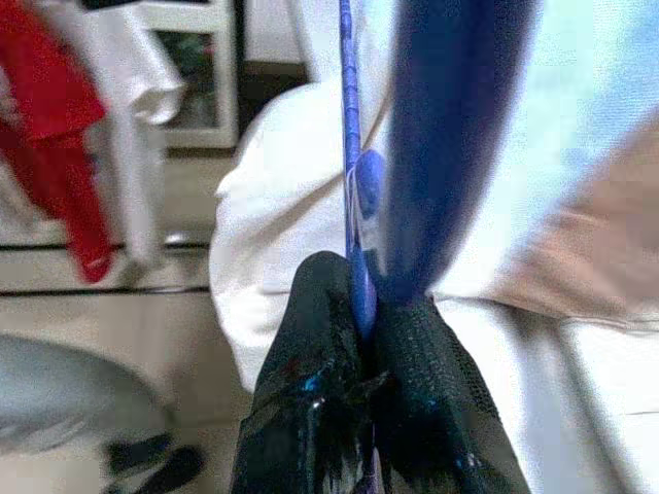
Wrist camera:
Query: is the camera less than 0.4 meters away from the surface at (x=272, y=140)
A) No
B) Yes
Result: B)
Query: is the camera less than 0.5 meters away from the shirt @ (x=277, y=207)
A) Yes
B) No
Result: A)
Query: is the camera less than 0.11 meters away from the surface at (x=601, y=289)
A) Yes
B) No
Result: B)
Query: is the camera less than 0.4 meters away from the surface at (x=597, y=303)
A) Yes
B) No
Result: A)
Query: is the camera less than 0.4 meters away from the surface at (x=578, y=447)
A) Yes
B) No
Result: A)
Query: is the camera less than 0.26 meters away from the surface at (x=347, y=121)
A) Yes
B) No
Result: A)
